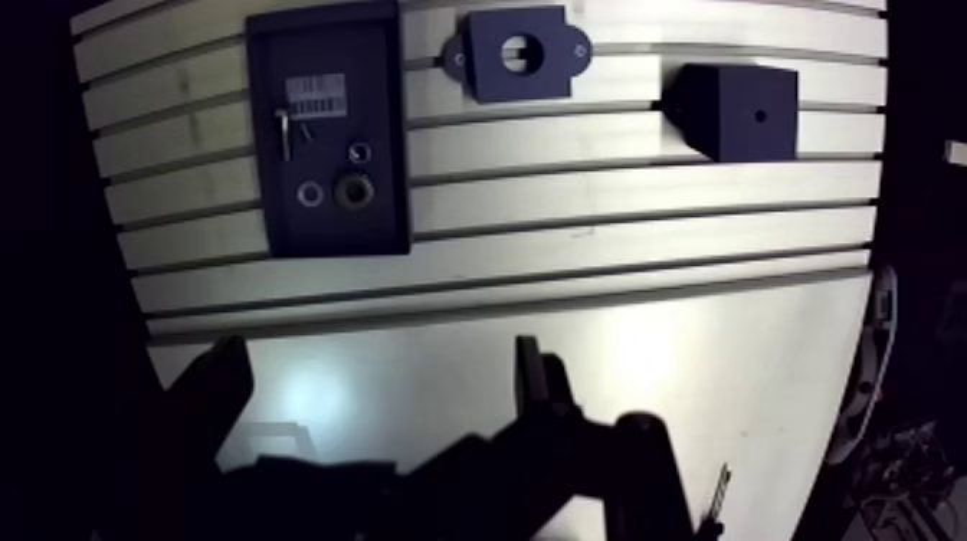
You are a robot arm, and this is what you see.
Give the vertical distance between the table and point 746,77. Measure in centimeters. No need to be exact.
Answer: 7 cm
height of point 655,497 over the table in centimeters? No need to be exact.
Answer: 39 cm
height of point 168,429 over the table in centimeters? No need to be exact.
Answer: 37 cm
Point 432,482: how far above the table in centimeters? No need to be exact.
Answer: 39 cm
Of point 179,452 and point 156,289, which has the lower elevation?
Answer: point 156,289
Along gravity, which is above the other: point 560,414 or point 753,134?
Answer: point 560,414
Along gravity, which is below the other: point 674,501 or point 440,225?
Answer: point 440,225
